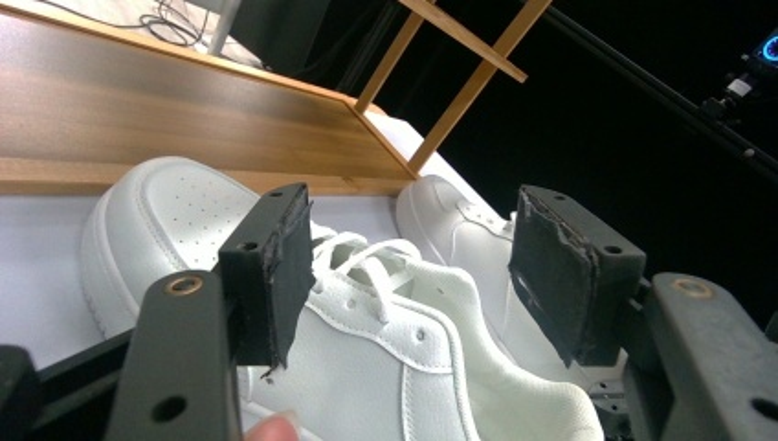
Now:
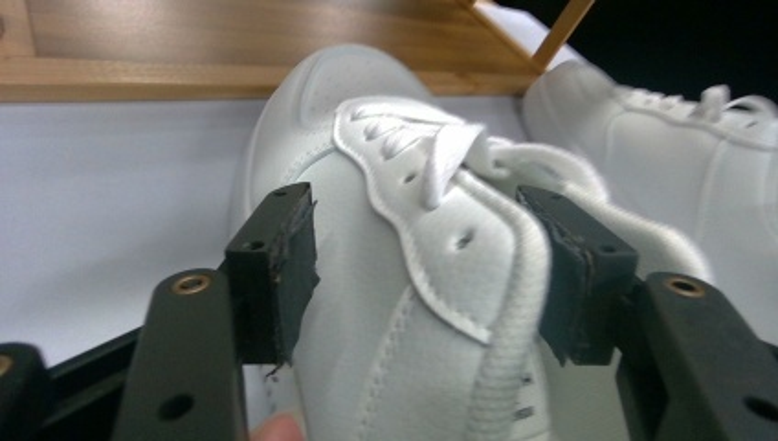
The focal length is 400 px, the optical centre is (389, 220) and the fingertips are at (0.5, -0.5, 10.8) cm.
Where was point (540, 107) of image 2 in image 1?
[408, 209]
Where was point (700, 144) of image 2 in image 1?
[507, 252]
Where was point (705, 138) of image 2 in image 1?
[510, 248]
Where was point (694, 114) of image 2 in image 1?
[504, 229]
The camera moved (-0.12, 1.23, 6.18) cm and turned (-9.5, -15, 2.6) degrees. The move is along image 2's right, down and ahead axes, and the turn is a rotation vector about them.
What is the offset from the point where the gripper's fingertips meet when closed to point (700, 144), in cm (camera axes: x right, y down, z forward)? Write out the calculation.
Match in image 1: (507, 252)
Lens distortion: small
Corrected for the turn = (507, 252) rotated by (9.5, 15, -2.6) degrees = (634, 176)
Parallax in x = 634 − 700 = -66 px
Pixels from centre = 634 − 389 = 245 px
Depth = (focal length × move right − pixels from centre × move ahead) ÷ parallax = (400 × (-0.12) − 245 × 6.18) ÷ (-66) = (-48 − 1514.1) ÷ (-66) = -1562.1 ÷ (-66) = 23.7 cm
Right of the camera ≈ 18.7 cm
Down from the camera ≈ -4.6 cm
From the fingertips = (right, down, depth) − fingertips = (18.7, -4.6, 23.7) − (0.5, -0.5, 10.8) = (18.2, -4.1, 12.9) cm
Between the fingers? no
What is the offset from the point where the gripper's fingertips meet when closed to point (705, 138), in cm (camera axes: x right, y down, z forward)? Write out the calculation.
Match in image 1: (510, 248)
Lens distortion: small
Corrected for the turn = (510, 248) rotated by (9.5, 15, -2.6) degrees = (638, 172)
Parallax in x = 638 − 705 = -67 px
Pixels from centre = 638 − 389 = 249 px
Depth = (focal length × move right − pixels from centre × move ahead) ÷ parallax = (400 × (-0.12) − 249 × 6.18) ÷ (-67) = (-48 − 1538.82) ÷ (-67) = -1586.82 ÷ (-67) = 23.7 cm
Right of the camera ≈ 19.0 cm
Down from the camera ≈ -4.9 cm
From the fingertips = (right, down, depth) − fingertips = (19.0, -4.9, 23.7) − (0.5, -0.5, 10.8) = (18.5, -4.4, 12.9) cm
Between the fingers? no
